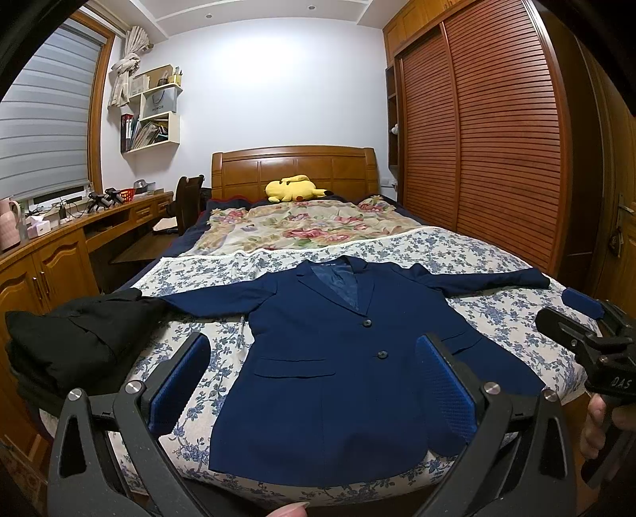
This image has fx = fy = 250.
In camera coordinates, the yellow plush toy at 294,189 has a depth of 5.5 ft.
Measured from the camera, the wide bed at 497,255 is 2.3 ft away.
distance from the rose-patterned quilt at 310,227 to the carved wooden headboard at 294,167 is roughly 2.6 ft
The z-distance from the camera to the surface at 339,184 is 6.1 ft.
Straight-line distance, the wide bed at 497,255 to the yellow plush toy at 294,189: 4.5 ft.
Looking through the camera, the rose-patterned quilt at 310,227 is about 4.2 ft away.
The vector from the surface at 339,184 to the surface at 122,140 has a length of 6.3 ft.
The Euclidean distance from the surface at 246,409 to the surface at 385,131 measures 7.1 ft.
